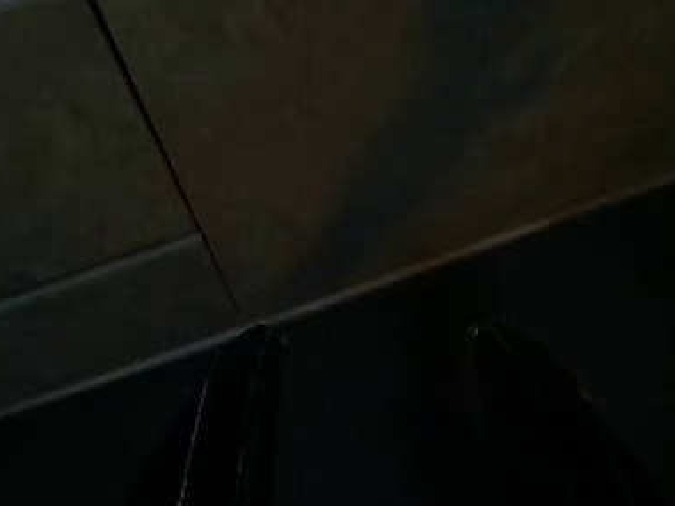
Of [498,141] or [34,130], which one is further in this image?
[498,141]

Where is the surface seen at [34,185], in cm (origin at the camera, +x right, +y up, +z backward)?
(-17.1, 3.8, -41.0)

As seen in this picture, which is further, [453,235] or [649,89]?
[453,235]

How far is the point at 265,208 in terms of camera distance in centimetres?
53.3

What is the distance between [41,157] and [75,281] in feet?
0.56

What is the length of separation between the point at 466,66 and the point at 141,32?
20.7 centimetres

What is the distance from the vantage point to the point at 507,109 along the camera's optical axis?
20.48 inches

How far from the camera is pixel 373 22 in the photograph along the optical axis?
0.38 metres

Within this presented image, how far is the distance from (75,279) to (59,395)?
0.32 m

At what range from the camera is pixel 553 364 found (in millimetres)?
91

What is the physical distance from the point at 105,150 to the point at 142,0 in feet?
0.37

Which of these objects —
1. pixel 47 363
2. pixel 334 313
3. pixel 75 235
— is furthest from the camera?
pixel 334 313

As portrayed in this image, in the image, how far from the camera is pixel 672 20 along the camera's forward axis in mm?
485

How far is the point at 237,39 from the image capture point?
0.36 meters

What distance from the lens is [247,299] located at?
71.1 cm

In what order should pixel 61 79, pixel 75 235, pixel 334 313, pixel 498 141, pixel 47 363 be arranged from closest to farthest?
pixel 61 79 < pixel 75 235 < pixel 498 141 < pixel 47 363 < pixel 334 313

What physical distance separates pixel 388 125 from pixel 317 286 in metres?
0.30

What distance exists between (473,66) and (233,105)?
153mm

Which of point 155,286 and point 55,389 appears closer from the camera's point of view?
point 155,286

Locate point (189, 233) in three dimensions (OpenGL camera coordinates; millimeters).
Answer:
(-108, 14, -530)

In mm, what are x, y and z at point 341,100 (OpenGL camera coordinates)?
(3, 91, -437)

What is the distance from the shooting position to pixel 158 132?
1.328 feet

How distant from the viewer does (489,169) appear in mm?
613
